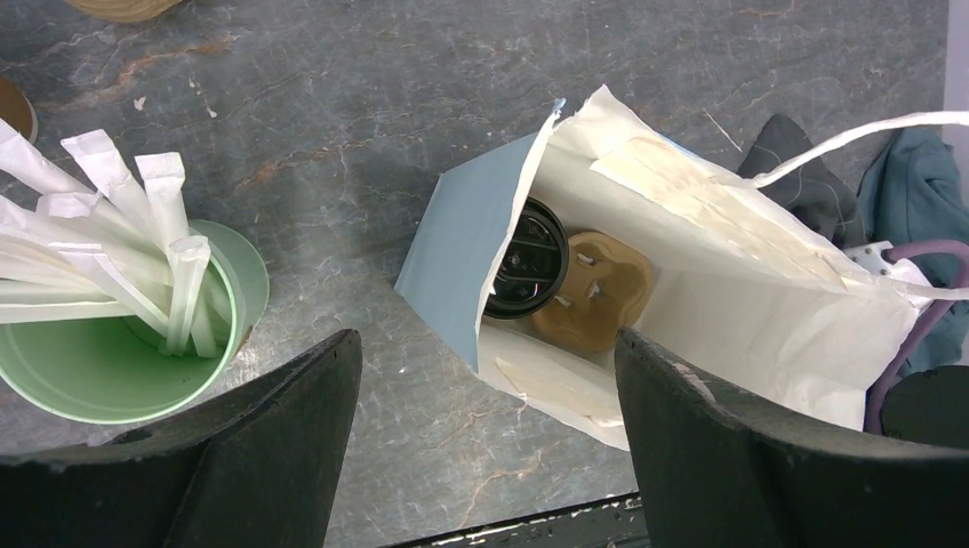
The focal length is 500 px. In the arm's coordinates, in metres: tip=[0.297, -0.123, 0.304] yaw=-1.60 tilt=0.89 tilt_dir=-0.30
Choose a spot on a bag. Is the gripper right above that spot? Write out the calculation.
Bag: at (768, 311)
Where the gripper would land: (379, 286)
Error right in the image ≈ 0.217 m
Error up in the image ≈ -0.010 m
Image right, in the arm's axes = (cos(yaw), sin(yaw)) = (cos(-1.60), sin(-1.60)) = (-0.029, -1.000)
Image up, in the arm's axes = (-sin(yaw), cos(yaw)) = (1.000, -0.029)
Move = error right × image right + error up × image up = 0.217 × (-0.029, -1.000) + (-0.010) × (1.000, -0.029) = (-0.016, -0.217) m
New position = tip + move = (0.297, -0.123) + (-0.016, -0.217) = (0.281, -0.340) m
Length of the move = √((-0.016)² + (-0.217)²) = 0.218 m
Lined up (within 0.02 m)? 0.218 ≥ 0.02, so no
